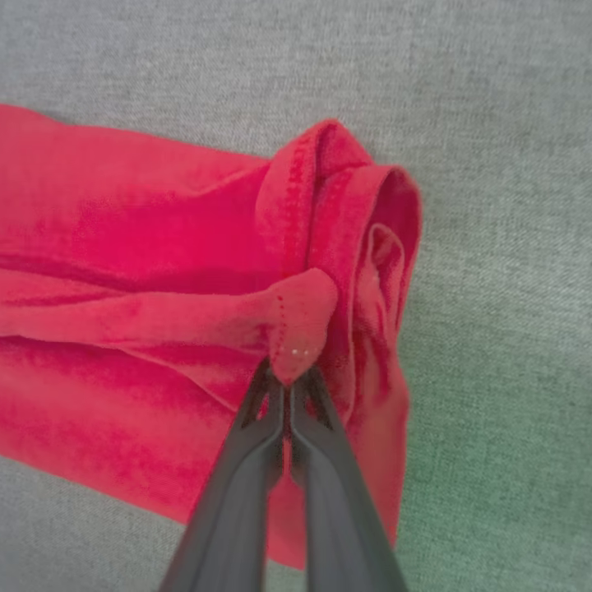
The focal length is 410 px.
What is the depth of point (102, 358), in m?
0.138
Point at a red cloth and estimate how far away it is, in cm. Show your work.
Location: (49, 276)
Opposite edges: (66, 478), (90, 127)
Apparent span = √((90 − 66)² + (478 − 127)²) = 352 px
Actual span ≈ 12.8 cm
Depth = focal length × actual span ÷ apparent span = 410 × 12.8 ÷ 352 = 14.9 cm
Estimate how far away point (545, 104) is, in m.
0.113
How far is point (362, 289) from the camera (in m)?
0.101
